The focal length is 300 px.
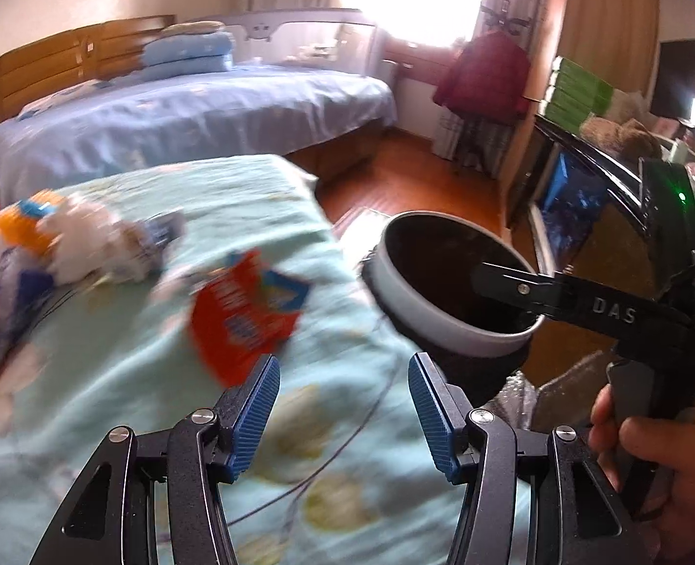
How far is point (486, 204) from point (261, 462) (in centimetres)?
186.2

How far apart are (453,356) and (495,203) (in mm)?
1796

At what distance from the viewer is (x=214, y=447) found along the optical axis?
0.220 ft

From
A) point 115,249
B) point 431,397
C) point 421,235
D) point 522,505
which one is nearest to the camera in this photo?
point 431,397

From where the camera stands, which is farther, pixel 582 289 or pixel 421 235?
pixel 421 235

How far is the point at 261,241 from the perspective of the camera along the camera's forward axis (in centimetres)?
22.7

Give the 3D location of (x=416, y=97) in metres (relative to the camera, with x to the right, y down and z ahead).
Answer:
(0.586, -1.536, 2.136)

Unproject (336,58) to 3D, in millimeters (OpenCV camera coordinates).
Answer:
(-62, -1399, 1509)

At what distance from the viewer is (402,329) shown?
261mm

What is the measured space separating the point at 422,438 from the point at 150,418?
141 mm

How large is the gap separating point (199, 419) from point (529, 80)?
2090 millimetres

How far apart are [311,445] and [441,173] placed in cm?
203.2

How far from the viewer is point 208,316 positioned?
0.14 metres

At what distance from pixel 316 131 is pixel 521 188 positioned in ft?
2.80

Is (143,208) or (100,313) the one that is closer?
(100,313)

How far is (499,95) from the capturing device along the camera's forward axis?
4.855ft

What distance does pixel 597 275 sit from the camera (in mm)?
383

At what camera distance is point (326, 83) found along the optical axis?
0.99m

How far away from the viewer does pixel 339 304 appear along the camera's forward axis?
7.81 inches

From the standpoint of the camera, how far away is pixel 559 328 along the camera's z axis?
0.47 metres

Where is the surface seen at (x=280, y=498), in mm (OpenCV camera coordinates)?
(-30, 97, 108)

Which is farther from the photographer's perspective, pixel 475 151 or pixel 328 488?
pixel 475 151

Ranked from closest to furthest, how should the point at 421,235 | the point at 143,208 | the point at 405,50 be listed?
the point at 143,208, the point at 421,235, the point at 405,50
